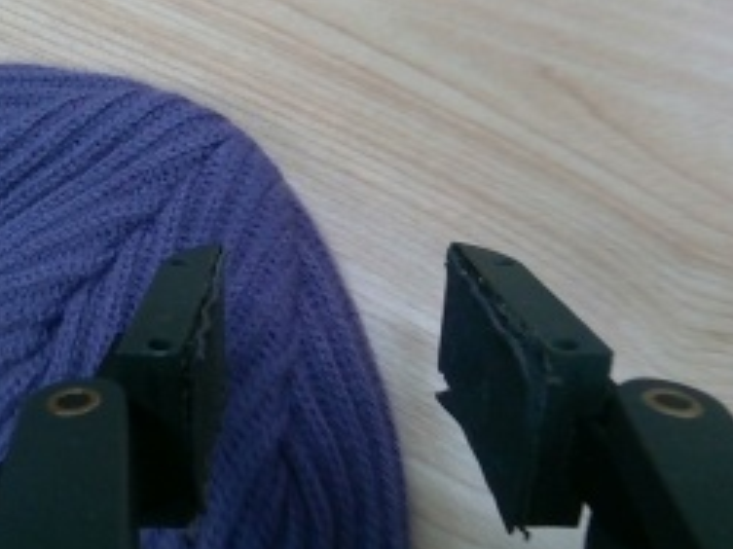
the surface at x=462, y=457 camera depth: 134 millimeters
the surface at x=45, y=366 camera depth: 98 millimeters
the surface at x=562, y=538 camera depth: 132 millimeters
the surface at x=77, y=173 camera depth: 114 millimeters
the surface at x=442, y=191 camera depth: 150 millimeters
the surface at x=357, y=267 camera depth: 143 millimeters
